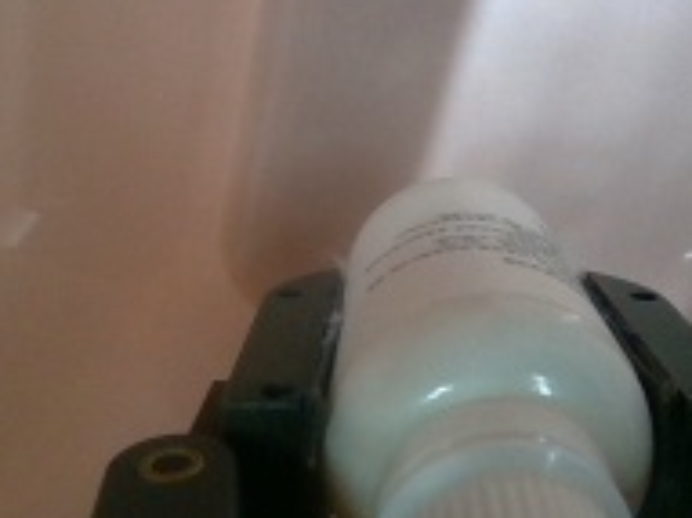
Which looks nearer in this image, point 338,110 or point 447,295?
point 447,295

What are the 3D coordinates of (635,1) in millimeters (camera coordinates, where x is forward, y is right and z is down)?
(133, 49, -43)

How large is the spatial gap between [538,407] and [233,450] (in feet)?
0.096

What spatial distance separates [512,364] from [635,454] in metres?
0.016

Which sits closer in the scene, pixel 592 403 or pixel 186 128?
pixel 592 403

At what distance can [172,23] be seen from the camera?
0.464 feet

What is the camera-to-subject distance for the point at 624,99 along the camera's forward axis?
13.9 centimetres

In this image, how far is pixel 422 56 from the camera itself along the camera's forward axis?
0.462ft

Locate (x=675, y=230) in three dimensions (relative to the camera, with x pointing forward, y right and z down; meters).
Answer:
(0.148, 0.063, -0.005)

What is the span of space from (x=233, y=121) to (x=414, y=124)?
0.110 feet

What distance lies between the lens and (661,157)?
0.142 meters

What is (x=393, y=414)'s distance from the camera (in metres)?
0.073

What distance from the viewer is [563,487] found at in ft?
0.213

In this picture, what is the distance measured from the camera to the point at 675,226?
14.7 centimetres

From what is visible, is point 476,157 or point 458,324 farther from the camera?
point 476,157

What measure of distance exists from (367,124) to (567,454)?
9.1cm

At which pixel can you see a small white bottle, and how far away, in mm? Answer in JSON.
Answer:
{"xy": [483, 360], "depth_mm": 73}

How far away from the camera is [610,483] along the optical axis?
6.7cm
